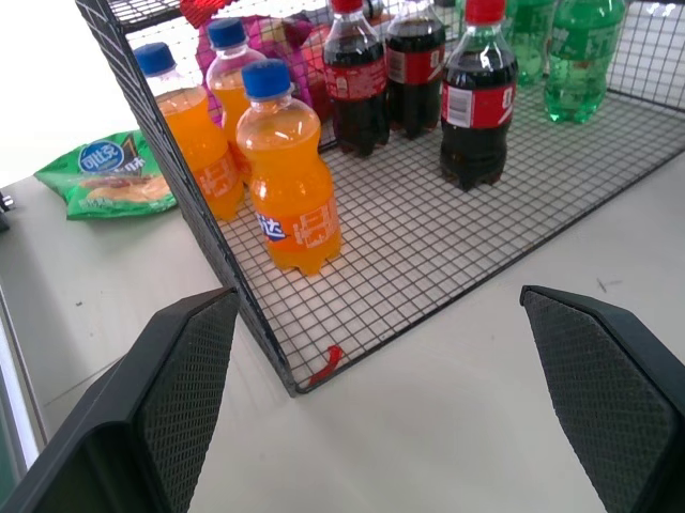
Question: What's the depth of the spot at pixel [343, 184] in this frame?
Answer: 0.423 m.

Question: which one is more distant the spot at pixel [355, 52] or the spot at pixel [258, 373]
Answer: The spot at pixel [355, 52].

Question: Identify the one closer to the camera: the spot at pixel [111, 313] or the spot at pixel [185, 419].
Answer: The spot at pixel [185, 419].

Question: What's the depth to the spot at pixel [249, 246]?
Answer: 0.377 m.

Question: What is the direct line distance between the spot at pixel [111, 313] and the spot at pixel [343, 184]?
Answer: 0.239 m.

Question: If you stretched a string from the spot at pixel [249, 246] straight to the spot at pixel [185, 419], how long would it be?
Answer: 0.314 m.

